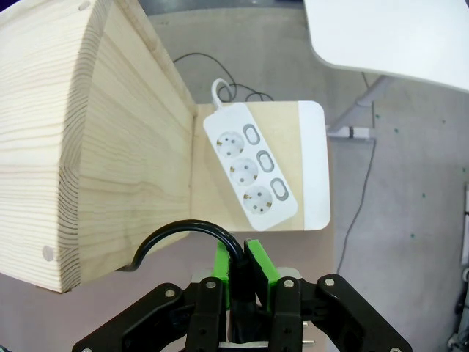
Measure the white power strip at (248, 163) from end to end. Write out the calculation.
Real span: about 17.3 cm
Edge pixels: (221, 108), (278, 223)
Span in the image = sqrt((278 - 221)^2 + (223 - 108)^2) = 128 px
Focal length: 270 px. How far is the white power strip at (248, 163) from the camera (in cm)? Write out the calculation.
Distance = focal length * real span / span in the image = 270 * 17.3 / 128 = 36.5 cm
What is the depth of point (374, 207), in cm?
126.7
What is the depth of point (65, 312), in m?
0.437
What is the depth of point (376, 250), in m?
1.247
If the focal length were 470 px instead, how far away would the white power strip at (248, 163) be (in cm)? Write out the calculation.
Distance = focal length * real span / span in the image = 470 * 17.3 / 128 = 63.5 cm
